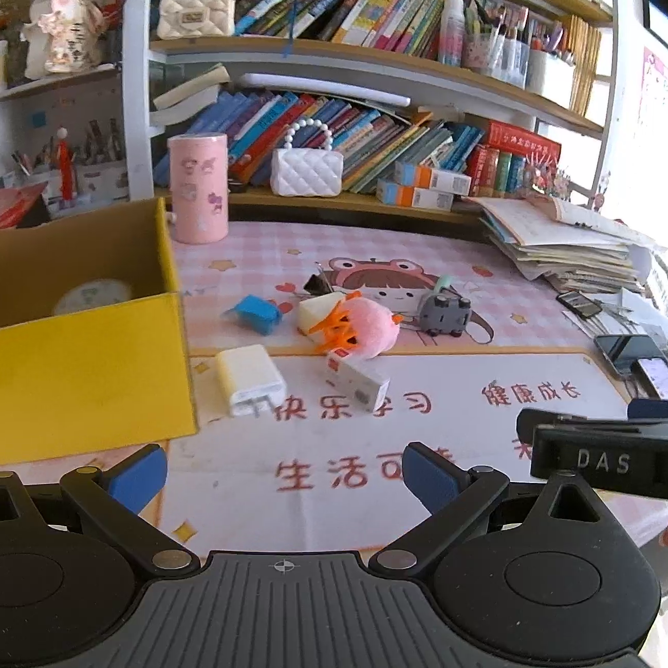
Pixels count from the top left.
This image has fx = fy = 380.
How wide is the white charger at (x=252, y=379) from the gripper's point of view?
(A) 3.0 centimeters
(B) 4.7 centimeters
B
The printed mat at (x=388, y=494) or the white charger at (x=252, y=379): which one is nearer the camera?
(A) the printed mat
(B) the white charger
A
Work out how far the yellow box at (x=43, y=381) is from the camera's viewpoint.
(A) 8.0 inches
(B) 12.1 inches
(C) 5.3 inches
A
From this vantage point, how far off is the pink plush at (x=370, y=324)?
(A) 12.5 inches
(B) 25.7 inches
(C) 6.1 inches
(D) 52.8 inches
A
